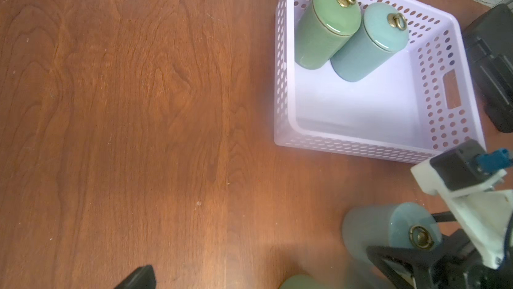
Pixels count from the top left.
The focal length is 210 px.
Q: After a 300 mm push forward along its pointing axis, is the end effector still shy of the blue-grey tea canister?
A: Nope
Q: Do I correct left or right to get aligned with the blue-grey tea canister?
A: Right
